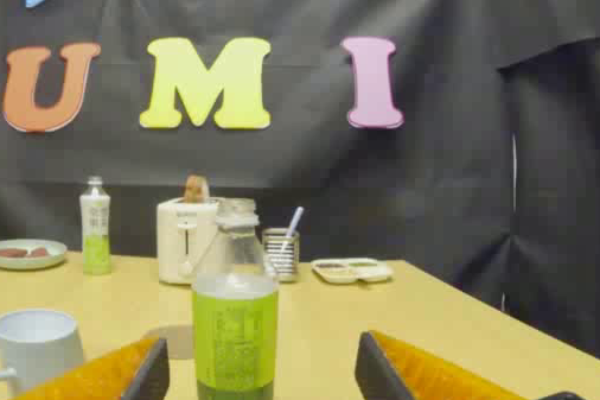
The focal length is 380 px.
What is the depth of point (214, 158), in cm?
100.5
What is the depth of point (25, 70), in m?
0.979
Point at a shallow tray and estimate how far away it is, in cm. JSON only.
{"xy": [352, 271], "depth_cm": 74.0}
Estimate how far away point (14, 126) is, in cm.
97.1
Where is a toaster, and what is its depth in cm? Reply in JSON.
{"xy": [187, 237], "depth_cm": 67.8}
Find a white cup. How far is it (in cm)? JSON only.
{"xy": [34, 348], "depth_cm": 22.7}
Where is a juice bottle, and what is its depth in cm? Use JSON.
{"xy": [235, 325], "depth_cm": 23.6}
